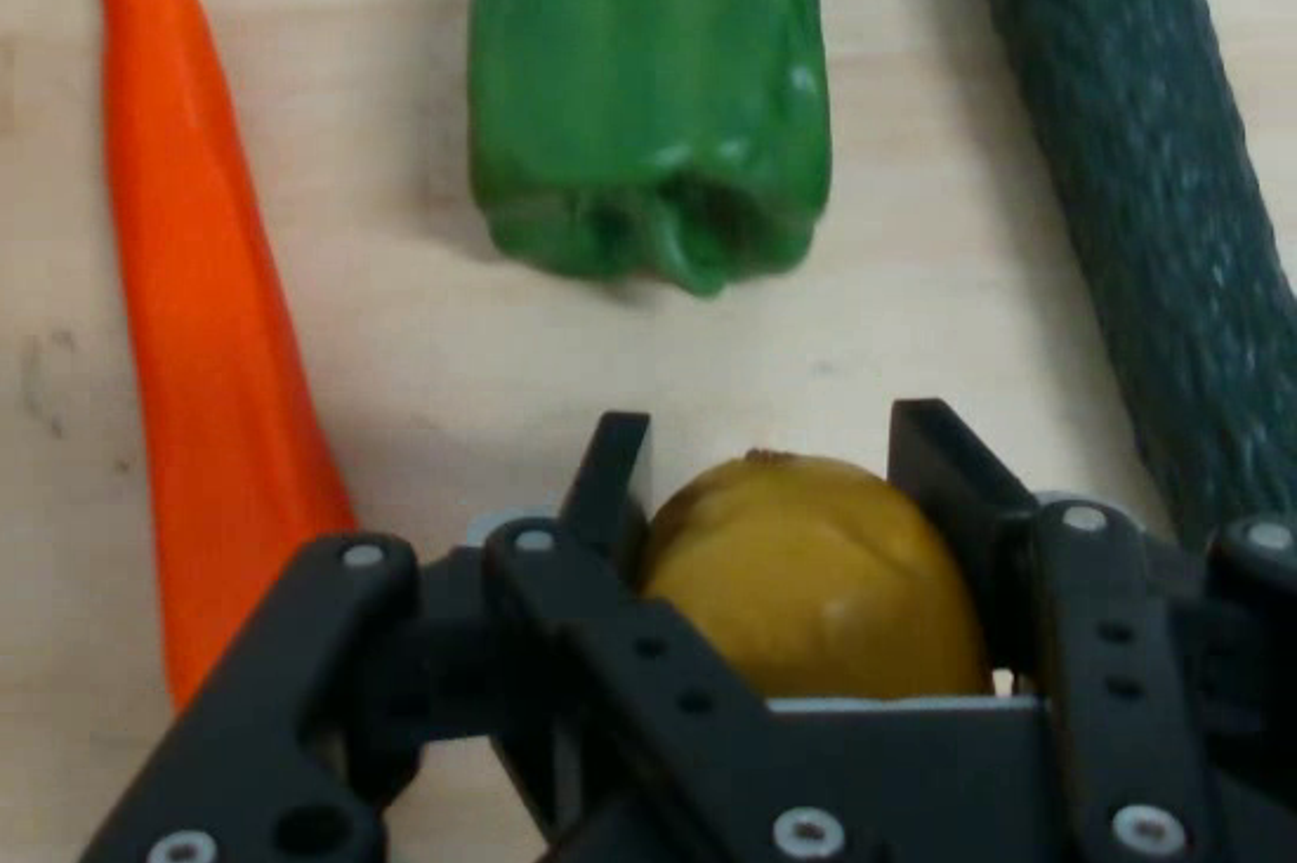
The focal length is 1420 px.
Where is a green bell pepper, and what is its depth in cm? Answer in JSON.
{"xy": [652, 45], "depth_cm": 24.6}
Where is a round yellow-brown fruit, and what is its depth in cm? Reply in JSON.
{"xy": [812, 576], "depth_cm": 15.5}
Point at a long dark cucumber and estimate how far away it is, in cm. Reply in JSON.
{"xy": [1130, 152], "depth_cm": 27.0}
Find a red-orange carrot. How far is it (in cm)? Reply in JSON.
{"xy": [211, 390], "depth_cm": 26.0}
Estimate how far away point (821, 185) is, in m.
0.256
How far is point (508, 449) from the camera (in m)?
0.288
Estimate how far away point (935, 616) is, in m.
0.156
